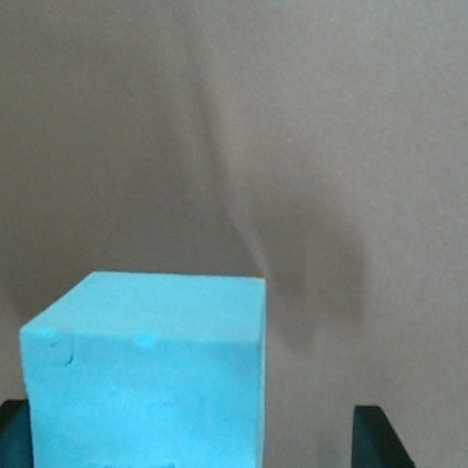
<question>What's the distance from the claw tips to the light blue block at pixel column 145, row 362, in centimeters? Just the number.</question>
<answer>4.4</answer>
